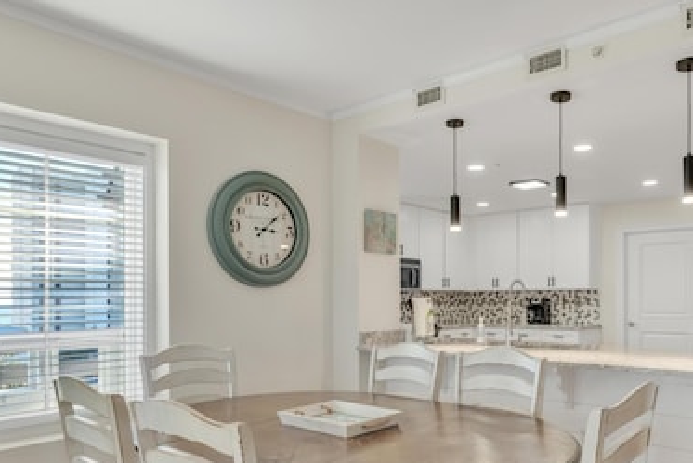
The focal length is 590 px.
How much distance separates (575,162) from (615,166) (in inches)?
16.0

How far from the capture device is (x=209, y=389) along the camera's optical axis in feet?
9.46

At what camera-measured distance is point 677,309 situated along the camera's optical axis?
5925 mm

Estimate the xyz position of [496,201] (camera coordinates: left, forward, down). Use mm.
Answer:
(-1683, 6416, -326)

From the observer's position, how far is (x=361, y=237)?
3.86 m

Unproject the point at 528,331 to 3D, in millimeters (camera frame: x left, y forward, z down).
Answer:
(-2120, 6556, 1164)

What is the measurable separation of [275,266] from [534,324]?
167 inches

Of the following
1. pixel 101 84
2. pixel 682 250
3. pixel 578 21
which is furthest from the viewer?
pixel 682 250

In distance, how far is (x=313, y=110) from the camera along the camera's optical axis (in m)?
4.01

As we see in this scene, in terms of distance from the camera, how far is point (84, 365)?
3.10 metres

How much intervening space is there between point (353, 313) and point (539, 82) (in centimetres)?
182

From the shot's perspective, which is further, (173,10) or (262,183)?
(262,183)

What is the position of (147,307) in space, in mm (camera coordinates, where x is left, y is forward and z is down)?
(1041, 3299, 417)

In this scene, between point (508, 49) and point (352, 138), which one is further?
point (352, 138)

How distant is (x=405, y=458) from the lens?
161 cm

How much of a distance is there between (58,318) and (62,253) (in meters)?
0.31

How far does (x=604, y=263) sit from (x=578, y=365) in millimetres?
4261

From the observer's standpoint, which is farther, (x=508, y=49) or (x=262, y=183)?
(x=262, y=183)

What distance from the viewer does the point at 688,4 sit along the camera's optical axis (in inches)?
92.1

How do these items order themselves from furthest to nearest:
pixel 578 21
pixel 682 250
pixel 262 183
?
pixel 682 250
pixel 262 183
pixel 578 21

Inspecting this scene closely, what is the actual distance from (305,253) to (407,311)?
10.7ft

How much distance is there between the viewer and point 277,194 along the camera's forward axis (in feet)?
12.4

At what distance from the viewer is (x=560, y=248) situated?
652cm
